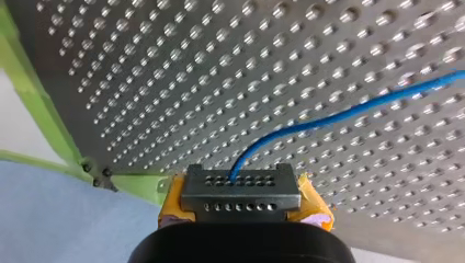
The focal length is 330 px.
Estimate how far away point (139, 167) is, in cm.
38.1
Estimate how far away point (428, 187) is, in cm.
26.8
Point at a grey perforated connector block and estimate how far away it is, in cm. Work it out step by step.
Pixel: (256, 199)
Edge pixels: (182, 193), (298, 193)
Apparent size = 298 − 182 = 116 px
True size ≈ 4.1 cm
Distance from the camera = focal length × true size / apparent size = 330 × 4.1 / 116 = 11.7 cm
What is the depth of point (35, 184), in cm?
51.0
